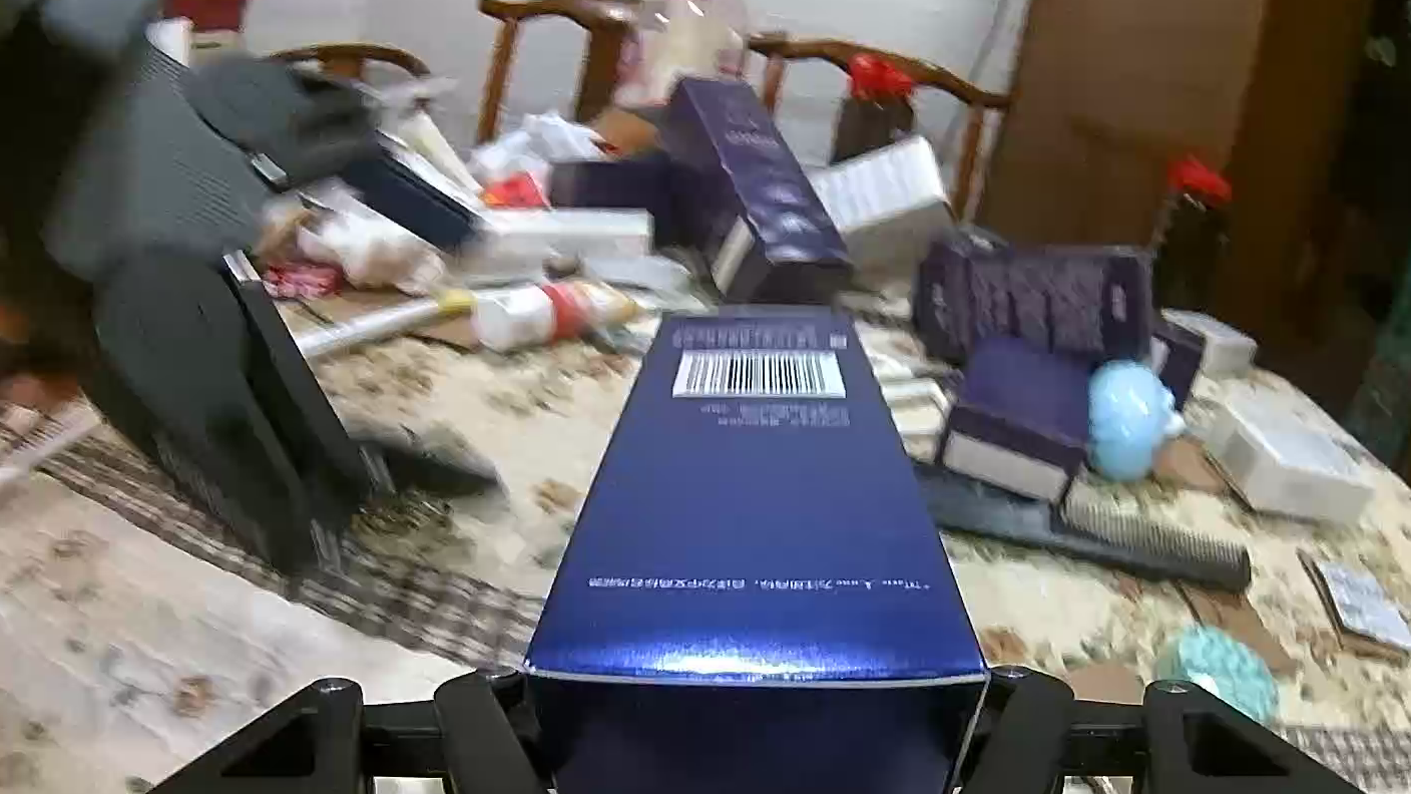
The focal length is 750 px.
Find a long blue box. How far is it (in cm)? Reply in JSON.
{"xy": [754, 652], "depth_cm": 8.3}
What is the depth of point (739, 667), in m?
0.081
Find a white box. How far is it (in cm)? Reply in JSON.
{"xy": [1283, 466], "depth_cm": 31.4}
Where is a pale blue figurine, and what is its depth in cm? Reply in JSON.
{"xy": [1132, 408], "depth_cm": 32.9}
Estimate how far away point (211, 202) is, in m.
0.145
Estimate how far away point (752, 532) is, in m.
0.106
